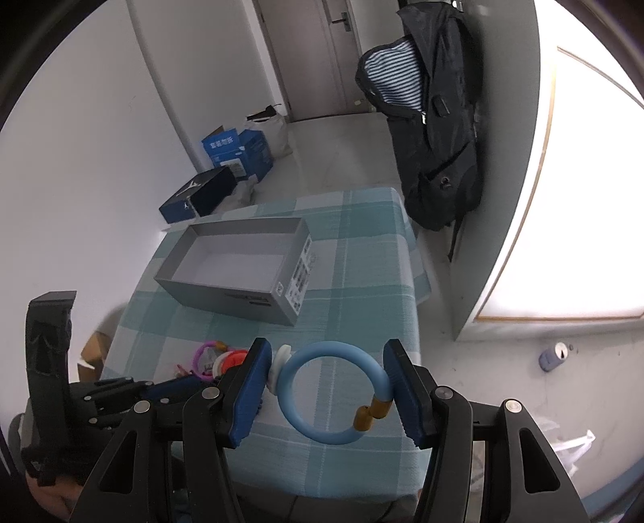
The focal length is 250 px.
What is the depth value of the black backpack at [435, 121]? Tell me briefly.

I'd estimate 322 mm.

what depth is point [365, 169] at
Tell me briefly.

That's 1240 mm.

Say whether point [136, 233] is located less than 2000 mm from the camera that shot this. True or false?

true

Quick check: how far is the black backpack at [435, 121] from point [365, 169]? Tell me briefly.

~977 mm

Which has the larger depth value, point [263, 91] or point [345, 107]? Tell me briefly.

Point [345, 107], it's more distant.

